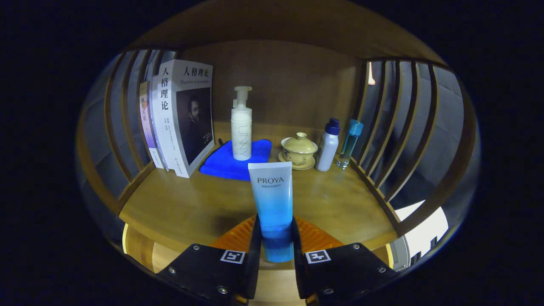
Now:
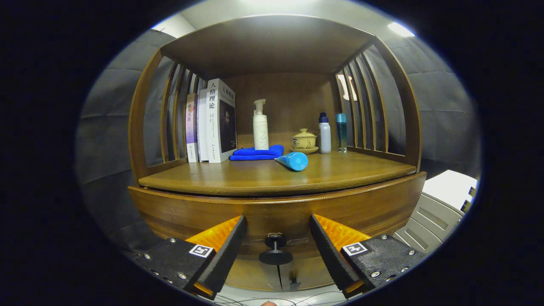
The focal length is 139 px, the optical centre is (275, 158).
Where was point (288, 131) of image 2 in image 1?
[282, 123]
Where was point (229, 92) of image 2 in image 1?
[200, 69]
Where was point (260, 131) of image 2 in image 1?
[240, 135]
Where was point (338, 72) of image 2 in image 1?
[373, 61]
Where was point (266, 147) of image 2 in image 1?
[247, 153]
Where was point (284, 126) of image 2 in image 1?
[277, 117]
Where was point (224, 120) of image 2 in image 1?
[189, 117]
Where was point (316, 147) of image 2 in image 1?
[312, 164]
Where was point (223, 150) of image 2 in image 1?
[191, 159]
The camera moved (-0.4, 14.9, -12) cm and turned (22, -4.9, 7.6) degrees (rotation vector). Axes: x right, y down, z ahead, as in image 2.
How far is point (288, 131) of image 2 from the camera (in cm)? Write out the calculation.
In image 1: (282, 123)
Lens distortion: too large to triangulate
Estimated depth ~ 49.8 cm
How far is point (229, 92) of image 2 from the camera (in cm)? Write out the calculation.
In image 1: (200, 69)
Lens distortion: too large to triangulate
Estimated depth ~ 39.1 cm
